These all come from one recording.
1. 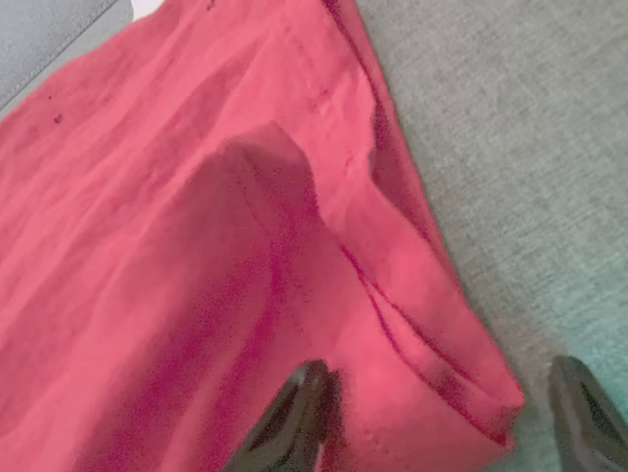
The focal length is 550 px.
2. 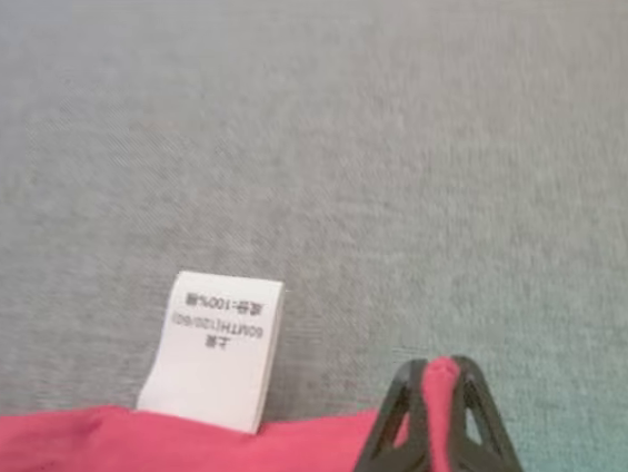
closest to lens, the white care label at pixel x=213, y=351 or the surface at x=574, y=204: The white care label at pixel x=213, y=351
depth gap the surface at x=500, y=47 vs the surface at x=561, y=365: 93mm
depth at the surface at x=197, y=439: 116mm
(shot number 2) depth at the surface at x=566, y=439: 113mm
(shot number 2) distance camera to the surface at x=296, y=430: 114mm
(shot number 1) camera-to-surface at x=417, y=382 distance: 94mm
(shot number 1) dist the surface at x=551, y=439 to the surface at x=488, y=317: 27mm
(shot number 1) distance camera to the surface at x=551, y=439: 87mm
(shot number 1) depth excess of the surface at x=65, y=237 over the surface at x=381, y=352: 81mm
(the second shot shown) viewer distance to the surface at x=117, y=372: 139mm
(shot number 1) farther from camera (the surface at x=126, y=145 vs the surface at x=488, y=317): The surface at x=126, y=145
